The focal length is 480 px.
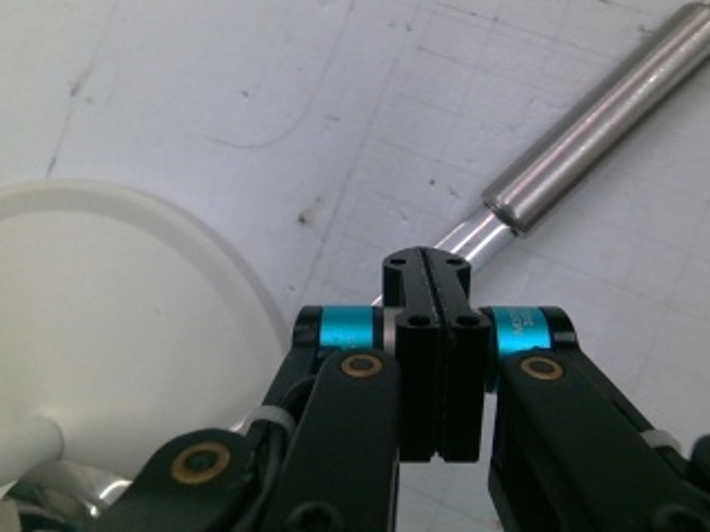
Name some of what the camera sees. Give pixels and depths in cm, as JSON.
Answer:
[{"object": "polished handle", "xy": [606, 114], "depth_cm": 16.9}]

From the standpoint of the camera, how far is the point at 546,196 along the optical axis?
0.166 metres

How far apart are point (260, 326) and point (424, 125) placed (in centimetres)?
10.0

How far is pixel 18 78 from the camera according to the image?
8.71 inches

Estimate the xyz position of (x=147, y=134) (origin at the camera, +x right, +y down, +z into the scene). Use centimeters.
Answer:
(-8.8, -5.6, 20.8)

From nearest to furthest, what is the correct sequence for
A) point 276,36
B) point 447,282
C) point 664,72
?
point 447,282, point 664,72, point 276,36

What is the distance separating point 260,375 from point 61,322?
8.7cm

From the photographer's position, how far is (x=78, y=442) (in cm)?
19.6

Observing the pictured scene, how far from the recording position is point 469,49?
0.184 metres

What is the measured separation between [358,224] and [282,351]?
0.185 ft

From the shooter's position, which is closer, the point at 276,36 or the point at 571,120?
the point at 571,120

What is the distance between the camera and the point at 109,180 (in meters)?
0.211

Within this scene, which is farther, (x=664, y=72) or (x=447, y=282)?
(x=664, y=72)

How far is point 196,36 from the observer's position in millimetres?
206

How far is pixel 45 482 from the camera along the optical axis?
192mm

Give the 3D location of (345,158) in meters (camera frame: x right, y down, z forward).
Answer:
(-0.004, -0.043, 0.192)

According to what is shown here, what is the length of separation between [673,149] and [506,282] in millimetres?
77

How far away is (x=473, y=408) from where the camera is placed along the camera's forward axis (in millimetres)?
76
